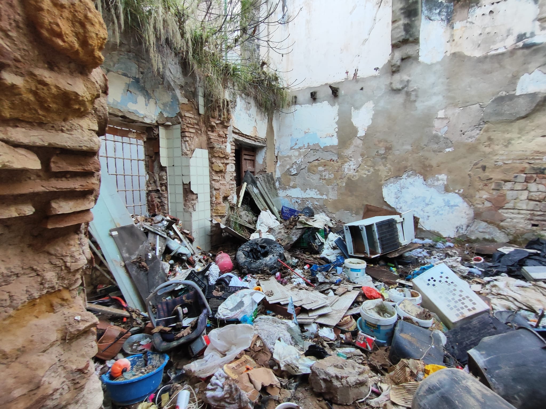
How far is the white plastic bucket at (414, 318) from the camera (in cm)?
248.8
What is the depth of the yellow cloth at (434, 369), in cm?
202.5
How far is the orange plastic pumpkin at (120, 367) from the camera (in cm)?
193.2
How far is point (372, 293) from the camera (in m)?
3.357
